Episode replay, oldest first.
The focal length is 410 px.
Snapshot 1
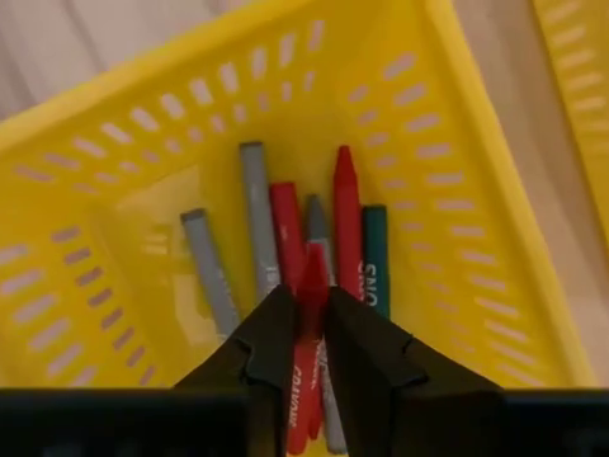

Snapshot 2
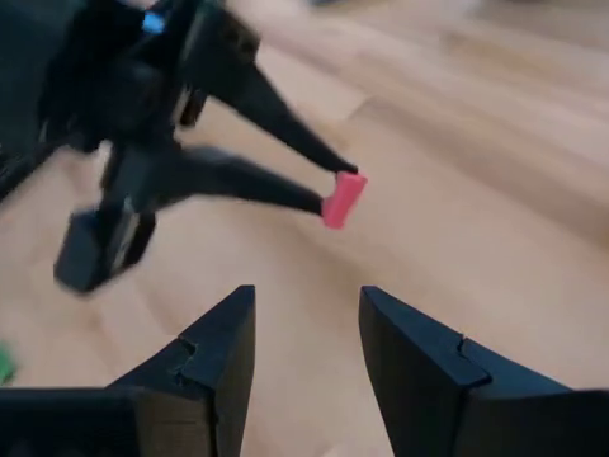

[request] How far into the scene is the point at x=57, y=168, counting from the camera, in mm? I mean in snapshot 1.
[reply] 91 mm from the camera.
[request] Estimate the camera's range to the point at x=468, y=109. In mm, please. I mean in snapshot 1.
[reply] 85 mm, roughly.
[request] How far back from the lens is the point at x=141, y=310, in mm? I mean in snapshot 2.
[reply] The depth is 354 mm.
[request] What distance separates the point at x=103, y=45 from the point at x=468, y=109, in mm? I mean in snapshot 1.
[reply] That's roughly 109 mm.
